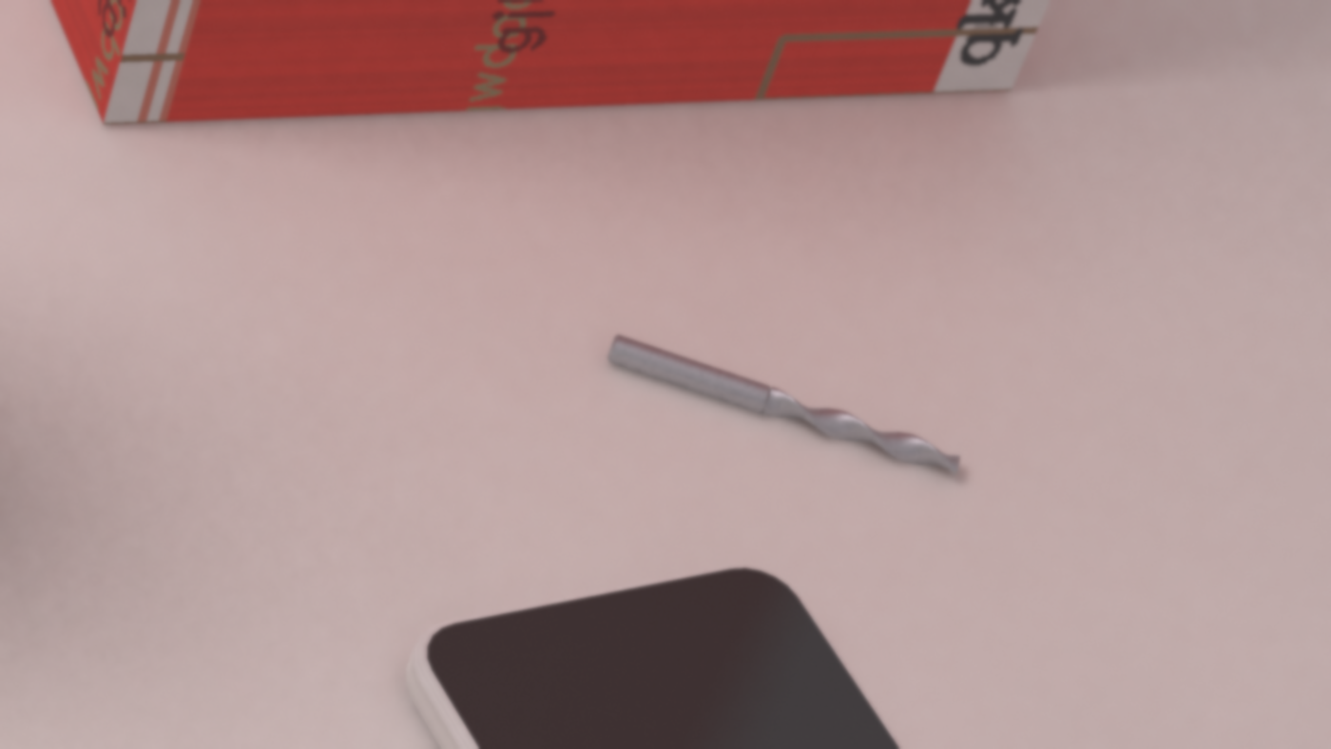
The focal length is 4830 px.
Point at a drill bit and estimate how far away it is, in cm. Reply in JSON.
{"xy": [769, 400], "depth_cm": 88.0}
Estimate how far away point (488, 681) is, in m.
0.801
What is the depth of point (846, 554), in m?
0.861
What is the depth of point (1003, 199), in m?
0.949
